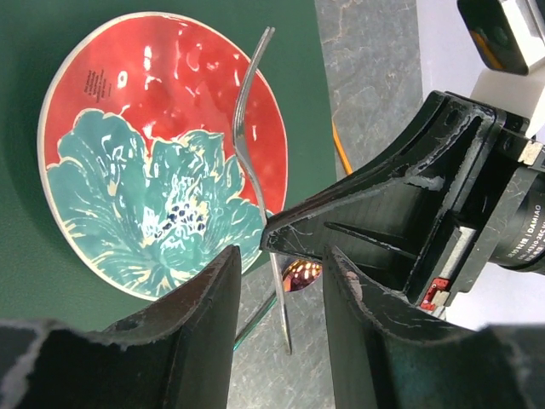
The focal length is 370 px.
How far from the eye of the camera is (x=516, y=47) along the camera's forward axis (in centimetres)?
15.8

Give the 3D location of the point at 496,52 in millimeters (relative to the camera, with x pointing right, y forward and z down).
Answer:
(109, 175, -74)

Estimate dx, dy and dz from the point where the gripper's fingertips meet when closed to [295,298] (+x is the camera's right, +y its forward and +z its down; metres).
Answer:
(0.025, 0.285, 0.092)

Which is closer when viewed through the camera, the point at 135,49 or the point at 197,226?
the point at 135,49

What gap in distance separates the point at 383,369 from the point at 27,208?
0.807 feet

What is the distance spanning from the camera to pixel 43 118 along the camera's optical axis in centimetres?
21.2

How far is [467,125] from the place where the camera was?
15.5 centimetres

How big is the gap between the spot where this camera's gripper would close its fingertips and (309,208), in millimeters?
50

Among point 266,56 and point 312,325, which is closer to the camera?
point 266,56

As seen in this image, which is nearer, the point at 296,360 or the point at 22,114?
the point at 22,114

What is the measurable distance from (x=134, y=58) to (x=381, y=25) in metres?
0.437

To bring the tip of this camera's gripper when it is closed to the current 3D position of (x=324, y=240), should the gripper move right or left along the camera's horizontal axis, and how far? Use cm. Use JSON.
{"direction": "right", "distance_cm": 2.5}

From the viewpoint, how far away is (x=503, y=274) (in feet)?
2.380

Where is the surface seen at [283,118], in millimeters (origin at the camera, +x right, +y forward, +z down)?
(13, 404, -94)

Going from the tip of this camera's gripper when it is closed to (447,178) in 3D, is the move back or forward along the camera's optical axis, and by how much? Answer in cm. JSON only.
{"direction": "forward", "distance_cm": 2.0}

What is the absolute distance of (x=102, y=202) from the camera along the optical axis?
251 millimetres

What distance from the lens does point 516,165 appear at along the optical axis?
150 mm

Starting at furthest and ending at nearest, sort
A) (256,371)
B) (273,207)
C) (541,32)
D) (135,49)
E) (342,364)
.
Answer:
(256,371) > (273,207) > (135,49) > (541,32) > (342,364)

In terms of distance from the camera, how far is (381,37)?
563 millimetres

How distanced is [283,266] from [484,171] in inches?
10.95

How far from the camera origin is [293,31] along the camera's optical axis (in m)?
0.409

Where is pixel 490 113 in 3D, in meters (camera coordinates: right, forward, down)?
(0.092, 0.153, -0.039)

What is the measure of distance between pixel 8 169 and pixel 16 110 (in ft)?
0.120

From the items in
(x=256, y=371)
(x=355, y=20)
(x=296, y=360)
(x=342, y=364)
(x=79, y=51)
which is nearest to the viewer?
(x=342, y=364)

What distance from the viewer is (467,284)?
0.571 ft

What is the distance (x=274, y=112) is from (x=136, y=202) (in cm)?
15.5

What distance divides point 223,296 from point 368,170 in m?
0.122
